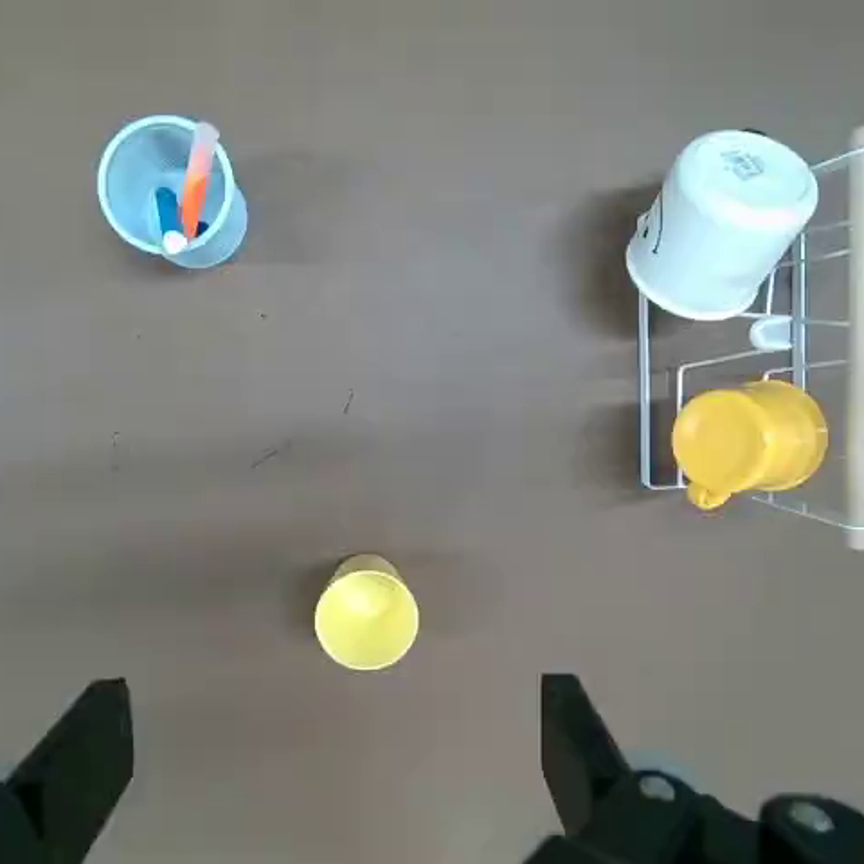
Counting only the direction the gripper points, the yellow IKEA cup located at (756, 436) is ahead of the jaw tips by 26.8 centimeters.
For a straight-on approach to the blue cup located at (148, 153), shift the end effector 15.4 centimeters left and 21.1 centimeters up.
The forward distance from the fingertips along the gripper's pointing direction to the blue cup located at (148, 153) is 35.1 centimeters.
Aiming the tool tip at the yellow IKEA cup located at (756, 436) without moving forward requires 23.5 centimeters right and 2.3 centimeters up.
